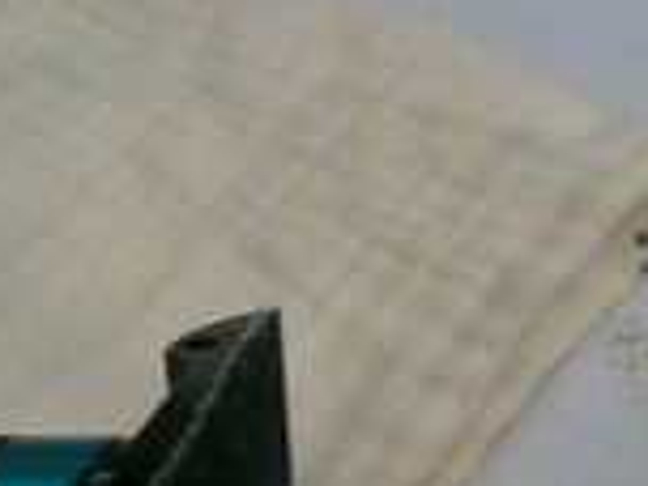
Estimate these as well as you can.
nearest to cam (the point at (x=458, y=394)|the point at (x=159, y=74)) ... point at (x=458, y=394)
distance camera to the point at (x=569, y=398) (centimeters) ... 16.6
the point at (x=390, y=483) distance from viewpoint (centimeters) ... 15.7
the point at (x=360, y=471) depth value (centimeters) ... 15.9
Euclidean distance the point at (x=360, y=471) to the point at (x=2, y=223) (centimeters) ... 10.2
